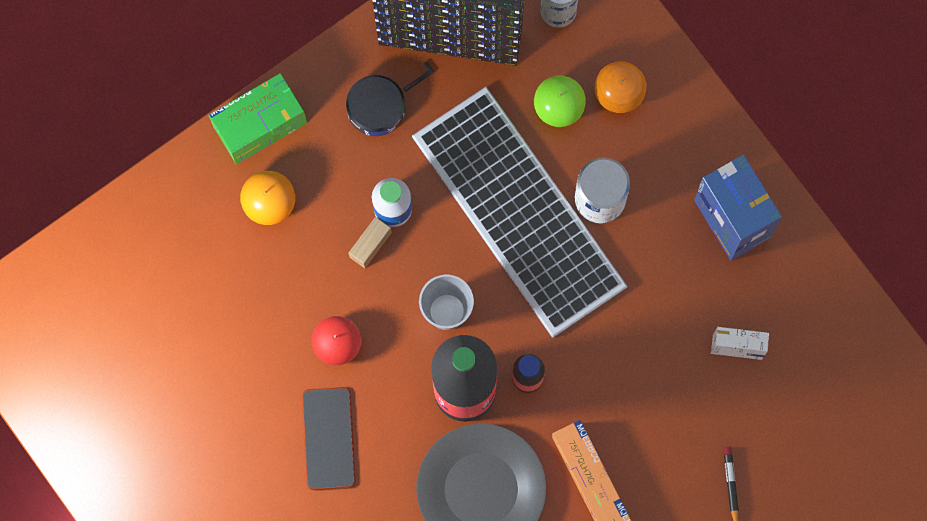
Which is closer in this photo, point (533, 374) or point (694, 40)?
point (533, 374)

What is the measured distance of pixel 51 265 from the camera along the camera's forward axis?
390.8 cm

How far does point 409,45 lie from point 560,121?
9.83 inches

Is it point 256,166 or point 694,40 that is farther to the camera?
point 694,40

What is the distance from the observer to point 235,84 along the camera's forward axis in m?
4.831

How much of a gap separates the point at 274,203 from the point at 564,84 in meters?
0.449

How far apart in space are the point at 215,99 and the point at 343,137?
3.055 feet

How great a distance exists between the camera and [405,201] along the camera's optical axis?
383.2cm

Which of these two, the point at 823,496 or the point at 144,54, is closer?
the point at 823,496

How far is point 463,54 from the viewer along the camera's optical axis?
3942 mm

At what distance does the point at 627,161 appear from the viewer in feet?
12.899

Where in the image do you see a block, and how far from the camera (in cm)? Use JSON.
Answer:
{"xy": [370, 242], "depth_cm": 387.2}

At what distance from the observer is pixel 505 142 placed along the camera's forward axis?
392.3cm

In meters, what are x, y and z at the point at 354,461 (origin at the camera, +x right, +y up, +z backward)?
(-0.155, -0.285, -3.853)

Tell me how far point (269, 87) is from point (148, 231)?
0.274 meters

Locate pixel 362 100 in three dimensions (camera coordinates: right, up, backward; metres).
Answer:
(-0.146, 0.231, -3.915)

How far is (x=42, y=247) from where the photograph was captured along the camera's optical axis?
3913 mm

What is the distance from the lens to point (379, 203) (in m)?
3.827

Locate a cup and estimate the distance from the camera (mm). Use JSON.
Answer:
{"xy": [446, 302], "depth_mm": 3890}
